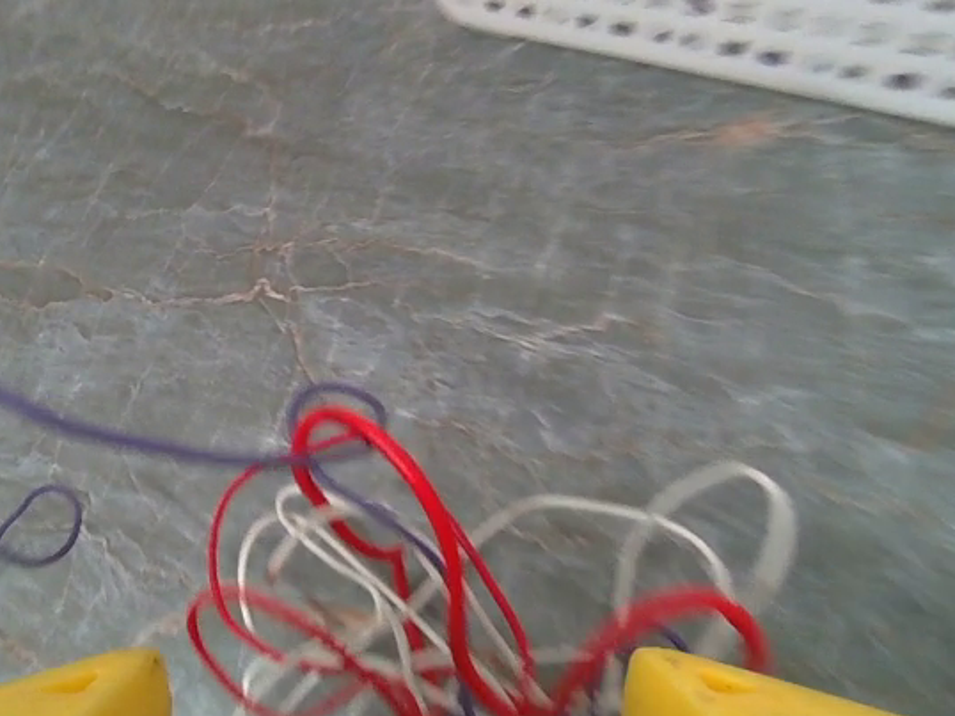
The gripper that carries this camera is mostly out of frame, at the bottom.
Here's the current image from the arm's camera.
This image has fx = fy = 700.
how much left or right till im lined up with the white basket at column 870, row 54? 13.4 cm to the right.
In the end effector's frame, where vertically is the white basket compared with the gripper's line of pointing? 8.0 cm up.
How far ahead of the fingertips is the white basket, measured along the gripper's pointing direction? 15.0 cm.
